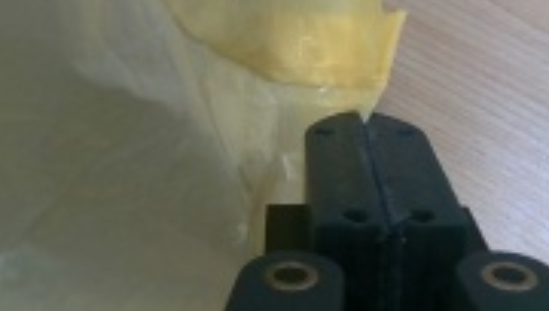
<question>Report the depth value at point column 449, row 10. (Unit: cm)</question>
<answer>Estimated at 23.5 centimetres.</answer>
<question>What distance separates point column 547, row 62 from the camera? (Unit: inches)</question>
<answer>It's about 8.6 inches away.</answer>
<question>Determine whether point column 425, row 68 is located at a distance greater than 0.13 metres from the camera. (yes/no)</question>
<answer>yes</answer>
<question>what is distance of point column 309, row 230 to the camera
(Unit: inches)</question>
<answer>3.4 inches.</answer>
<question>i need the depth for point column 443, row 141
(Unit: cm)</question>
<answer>Its depth is about 22.2 centimetres.</answer>
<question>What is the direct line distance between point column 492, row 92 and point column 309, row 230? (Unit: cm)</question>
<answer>About 15.4 centimetres, straight-line.</answer>
